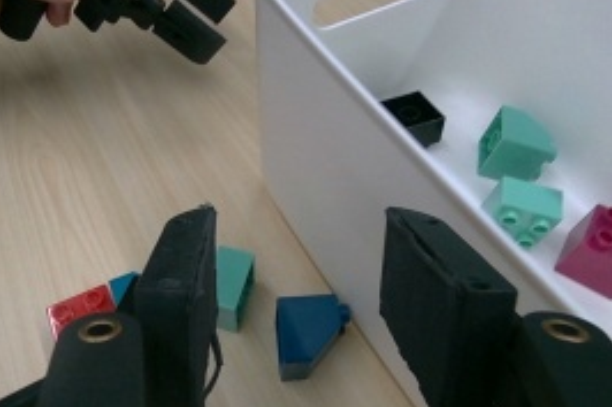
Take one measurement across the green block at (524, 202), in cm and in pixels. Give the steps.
Real span ≈ 3.6 cm
Edge pixels: (501, 179), (551, 229)
Span in pixels = √((551 - 501)² + (229 - 179)²) = 71 px
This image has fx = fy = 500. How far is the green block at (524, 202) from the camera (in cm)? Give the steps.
Distance from the camera = focal length × real span / span in pixels = 500 × 3.6 / 71 = 25.4 cm
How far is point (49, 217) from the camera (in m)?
0.300
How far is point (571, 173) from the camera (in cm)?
29.5
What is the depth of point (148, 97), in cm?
35.7
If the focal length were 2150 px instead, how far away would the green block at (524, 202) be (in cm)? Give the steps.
Distance from the camera = focal length × real span / span in pixels = 2150 × 3.6 / 71 = 109.0 cm
